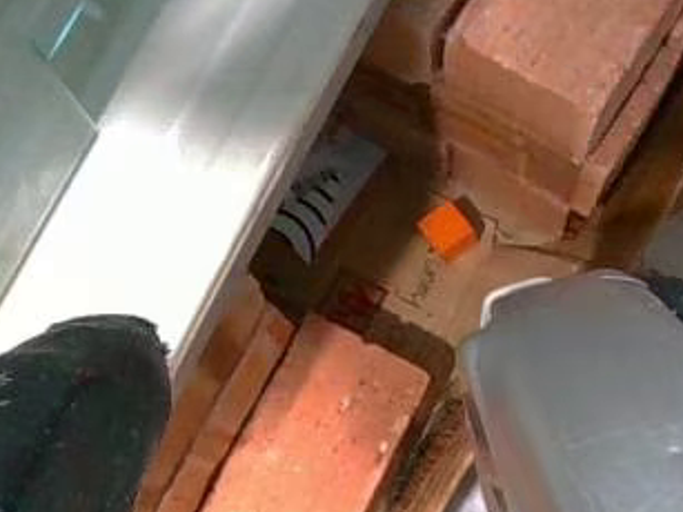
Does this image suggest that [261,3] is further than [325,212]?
No

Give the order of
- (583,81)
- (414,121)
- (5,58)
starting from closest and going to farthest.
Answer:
(5,58)
(583,81)
(414,121)

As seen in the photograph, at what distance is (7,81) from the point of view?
14.52 inches

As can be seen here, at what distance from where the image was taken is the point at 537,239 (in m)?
0.61

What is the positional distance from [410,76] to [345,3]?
134 mm

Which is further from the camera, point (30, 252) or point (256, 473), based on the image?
point (256, 473)

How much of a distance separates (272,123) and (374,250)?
0.24m

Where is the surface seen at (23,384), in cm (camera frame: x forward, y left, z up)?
(7.7, 2.7, -1.1)

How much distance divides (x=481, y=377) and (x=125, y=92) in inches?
9.29

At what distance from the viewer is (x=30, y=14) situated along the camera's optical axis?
36.8cm

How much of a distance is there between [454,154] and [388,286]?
10.0cm

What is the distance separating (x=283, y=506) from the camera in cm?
53.3

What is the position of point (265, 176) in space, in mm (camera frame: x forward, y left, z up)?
(403, 33, 34)

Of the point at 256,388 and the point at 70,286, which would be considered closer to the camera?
the point at 70,286

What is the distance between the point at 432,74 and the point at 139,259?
0.729 feet

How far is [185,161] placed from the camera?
0.41 metres

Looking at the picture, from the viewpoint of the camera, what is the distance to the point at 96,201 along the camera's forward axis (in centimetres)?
40.3

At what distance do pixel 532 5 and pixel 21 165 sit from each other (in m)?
0.26

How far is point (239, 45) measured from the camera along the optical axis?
42.0 cm

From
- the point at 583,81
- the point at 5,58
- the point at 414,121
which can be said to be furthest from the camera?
the point at 414,121

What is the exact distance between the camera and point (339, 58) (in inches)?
16.32

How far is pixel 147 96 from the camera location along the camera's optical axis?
1.366 ft

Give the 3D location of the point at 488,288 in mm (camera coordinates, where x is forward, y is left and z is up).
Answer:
(606, -98, -22)
